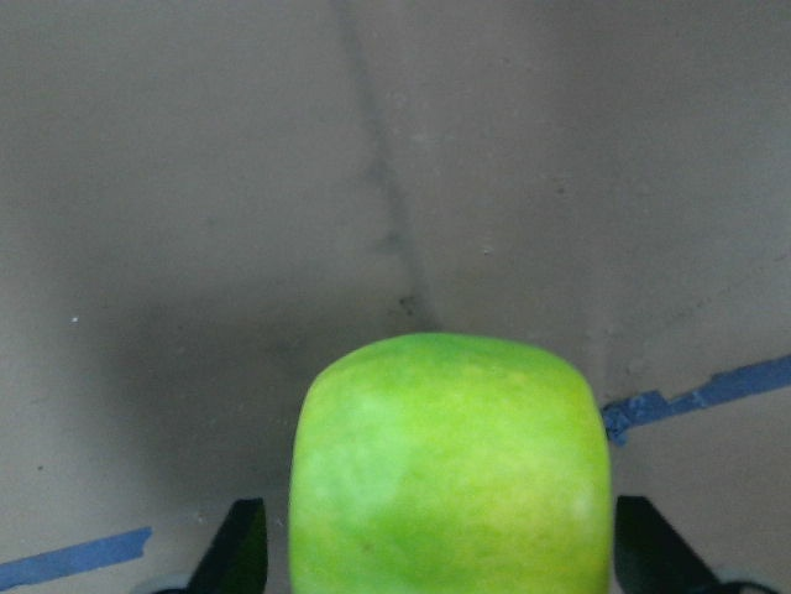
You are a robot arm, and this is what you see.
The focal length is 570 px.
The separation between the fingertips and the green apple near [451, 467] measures 2.4 inches.
